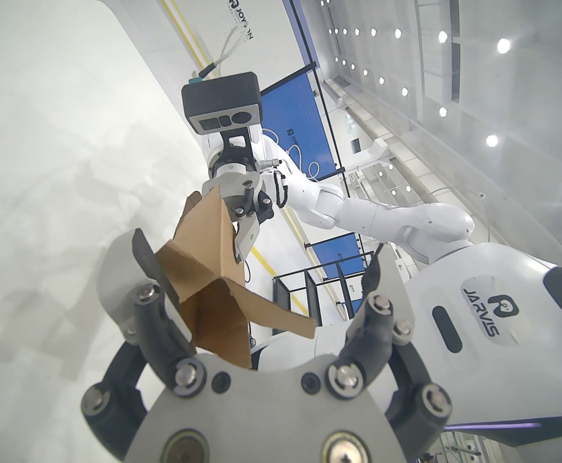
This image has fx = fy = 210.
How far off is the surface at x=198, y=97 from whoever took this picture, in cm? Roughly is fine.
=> Roughly 17 centimetres
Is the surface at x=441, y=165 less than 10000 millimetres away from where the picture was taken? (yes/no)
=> Yes
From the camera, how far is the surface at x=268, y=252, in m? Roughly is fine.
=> Roughly 2.44 metres
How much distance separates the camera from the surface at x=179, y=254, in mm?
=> Roughly 118 millimetres
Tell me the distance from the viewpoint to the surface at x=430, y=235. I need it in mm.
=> Roughly 453 millimetres
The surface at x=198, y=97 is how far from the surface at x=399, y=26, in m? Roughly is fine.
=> Roughly 6.00 metres
